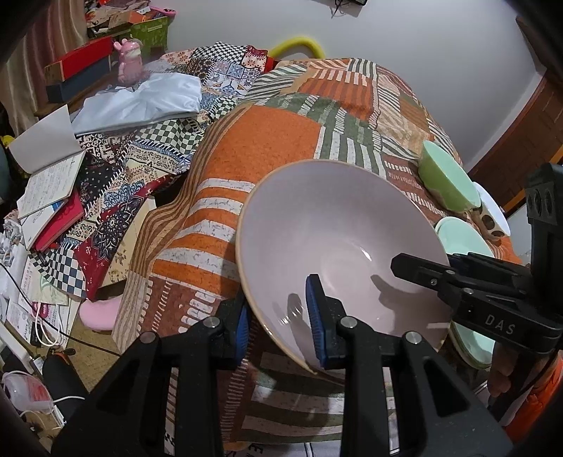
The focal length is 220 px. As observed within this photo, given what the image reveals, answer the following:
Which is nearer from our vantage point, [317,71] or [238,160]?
[238,160]

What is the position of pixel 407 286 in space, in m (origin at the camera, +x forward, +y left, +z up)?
(0.143, -0.097, -0.046)

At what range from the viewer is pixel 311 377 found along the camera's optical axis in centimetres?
10.7

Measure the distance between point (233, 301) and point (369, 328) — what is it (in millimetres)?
58

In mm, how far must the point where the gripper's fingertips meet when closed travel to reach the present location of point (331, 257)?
49

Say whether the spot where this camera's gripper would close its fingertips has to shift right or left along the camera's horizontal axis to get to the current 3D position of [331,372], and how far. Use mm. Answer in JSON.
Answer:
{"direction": "right", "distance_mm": 20}

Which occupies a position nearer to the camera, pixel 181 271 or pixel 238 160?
pixel 181 271

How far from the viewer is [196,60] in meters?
0.65

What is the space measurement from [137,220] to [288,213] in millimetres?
227

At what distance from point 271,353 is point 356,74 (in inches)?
26.92

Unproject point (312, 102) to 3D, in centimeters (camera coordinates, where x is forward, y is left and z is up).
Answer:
(34.3, -5.5, 22.6)

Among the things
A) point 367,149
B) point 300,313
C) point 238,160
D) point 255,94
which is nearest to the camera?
point 300,313

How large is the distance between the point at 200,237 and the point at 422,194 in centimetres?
28.3

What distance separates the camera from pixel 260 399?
0.313 ft

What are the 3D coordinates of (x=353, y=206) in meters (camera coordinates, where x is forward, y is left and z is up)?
(0.168, -0.058, 0.016)

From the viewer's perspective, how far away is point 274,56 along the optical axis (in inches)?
45.15

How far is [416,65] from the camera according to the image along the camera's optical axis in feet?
3.39

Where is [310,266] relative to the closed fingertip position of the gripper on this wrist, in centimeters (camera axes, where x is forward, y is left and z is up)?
(1.9, -2.0, 0.7)

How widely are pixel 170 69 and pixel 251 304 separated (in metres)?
0.96

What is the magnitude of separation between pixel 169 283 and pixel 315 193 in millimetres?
123

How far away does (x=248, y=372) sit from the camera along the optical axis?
102 millimetres

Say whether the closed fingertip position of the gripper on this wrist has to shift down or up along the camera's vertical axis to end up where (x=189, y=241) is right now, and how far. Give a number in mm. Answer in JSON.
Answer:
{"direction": "up", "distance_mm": 24}

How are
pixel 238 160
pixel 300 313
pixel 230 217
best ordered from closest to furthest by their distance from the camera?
pixel 300 313, pixel 230 217, pixel 238 160

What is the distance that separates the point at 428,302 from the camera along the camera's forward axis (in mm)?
122

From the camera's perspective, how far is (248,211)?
114 mm

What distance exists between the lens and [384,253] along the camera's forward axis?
0.533 ft

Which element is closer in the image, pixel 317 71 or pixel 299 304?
pixel 299 304
